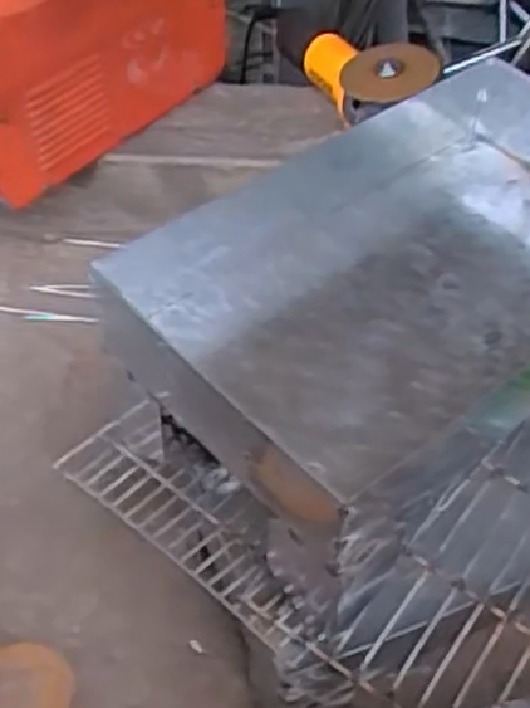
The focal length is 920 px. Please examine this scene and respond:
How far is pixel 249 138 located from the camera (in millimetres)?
1010

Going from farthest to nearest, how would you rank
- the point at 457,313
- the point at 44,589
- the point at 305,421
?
the point at 44,589 → the point at 457,313 → the point at 305,421

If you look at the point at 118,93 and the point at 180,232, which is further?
the point at 118,93

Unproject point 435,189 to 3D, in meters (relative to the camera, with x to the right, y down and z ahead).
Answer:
(0.133, -0.128, 0.715)

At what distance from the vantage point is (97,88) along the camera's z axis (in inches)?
35.98

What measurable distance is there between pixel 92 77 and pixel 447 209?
393mm

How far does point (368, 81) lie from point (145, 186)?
26.2 centimetres

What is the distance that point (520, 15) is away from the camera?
1.581 meters

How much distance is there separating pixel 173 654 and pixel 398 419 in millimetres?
315

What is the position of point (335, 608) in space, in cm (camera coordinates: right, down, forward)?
(4.5, 16.0, 57.5)

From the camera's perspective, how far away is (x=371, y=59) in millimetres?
938

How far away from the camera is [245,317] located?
614 mm

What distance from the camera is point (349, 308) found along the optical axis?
61.1cm

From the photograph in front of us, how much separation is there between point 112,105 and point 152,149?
2.41 inches

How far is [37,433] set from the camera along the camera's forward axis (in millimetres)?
866

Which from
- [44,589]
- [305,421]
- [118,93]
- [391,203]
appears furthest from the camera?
[118,93]

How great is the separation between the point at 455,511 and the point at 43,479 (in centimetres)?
39.3

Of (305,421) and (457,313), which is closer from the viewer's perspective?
(305,421)

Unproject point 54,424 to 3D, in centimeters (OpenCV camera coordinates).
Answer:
(-19.4, 6.6, 87.1)

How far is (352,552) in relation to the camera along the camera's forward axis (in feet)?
1.571

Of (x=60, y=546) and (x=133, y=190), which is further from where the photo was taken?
(x=133, y=190)

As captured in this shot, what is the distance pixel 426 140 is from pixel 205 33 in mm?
402

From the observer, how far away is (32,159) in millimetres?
894
